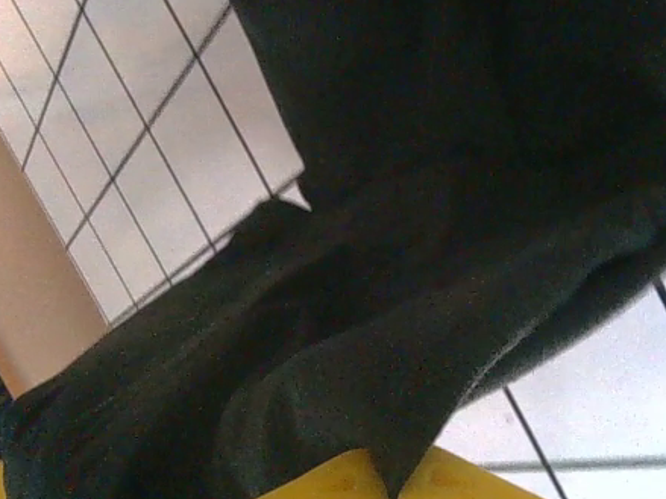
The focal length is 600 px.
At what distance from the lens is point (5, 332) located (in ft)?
2.267

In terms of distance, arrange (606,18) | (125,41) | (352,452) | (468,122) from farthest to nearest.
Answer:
1. (125,41)
2. (468,122)
3. (606,18)
4. (352,452)

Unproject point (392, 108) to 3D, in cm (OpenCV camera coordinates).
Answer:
(2.7, -6.5, 27.5)

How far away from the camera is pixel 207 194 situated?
437mm

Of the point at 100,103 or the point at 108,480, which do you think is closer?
the point at 108,480

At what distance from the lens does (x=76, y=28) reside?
0.478 metres

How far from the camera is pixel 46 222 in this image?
742mm

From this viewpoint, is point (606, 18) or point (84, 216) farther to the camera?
point (84, 216)

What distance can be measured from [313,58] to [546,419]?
21.2cm

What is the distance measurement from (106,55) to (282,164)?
0.642ft

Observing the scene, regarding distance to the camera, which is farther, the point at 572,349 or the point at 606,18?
the point at 572,349

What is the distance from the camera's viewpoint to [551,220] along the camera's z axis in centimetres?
21.0

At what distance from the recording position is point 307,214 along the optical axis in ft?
1.039

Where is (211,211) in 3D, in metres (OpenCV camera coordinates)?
(-0.087, -0.027, 0.442)

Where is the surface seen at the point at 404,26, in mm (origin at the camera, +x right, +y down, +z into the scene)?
(31, -96, 258)

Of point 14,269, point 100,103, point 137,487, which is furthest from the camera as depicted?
point 14,269

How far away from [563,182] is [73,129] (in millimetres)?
476

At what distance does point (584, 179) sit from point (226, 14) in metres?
0.232

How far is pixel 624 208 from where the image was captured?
18.1 cm

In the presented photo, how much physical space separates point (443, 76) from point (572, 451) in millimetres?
190

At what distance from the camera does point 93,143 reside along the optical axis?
539mm

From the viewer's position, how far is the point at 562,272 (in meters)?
0.148
